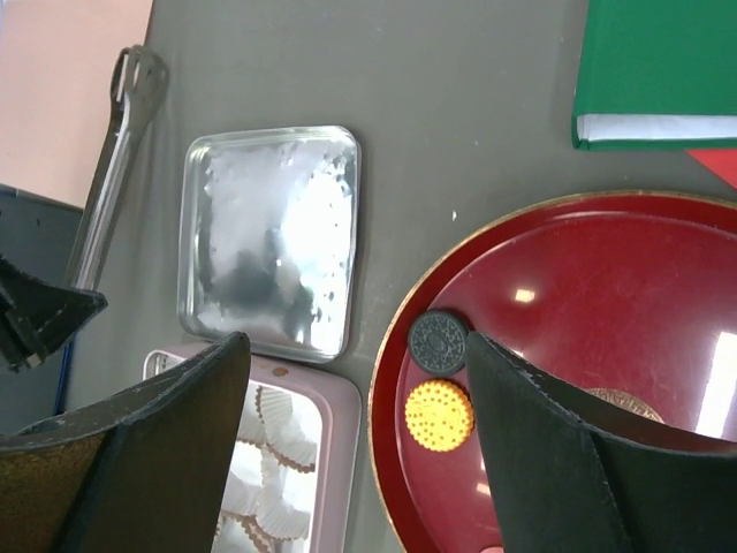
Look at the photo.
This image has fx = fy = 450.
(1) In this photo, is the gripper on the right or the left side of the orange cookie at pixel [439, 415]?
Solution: left
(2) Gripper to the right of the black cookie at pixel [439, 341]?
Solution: no
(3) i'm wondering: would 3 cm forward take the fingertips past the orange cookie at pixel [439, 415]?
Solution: no
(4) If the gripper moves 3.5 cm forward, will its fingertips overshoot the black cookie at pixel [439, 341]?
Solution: no
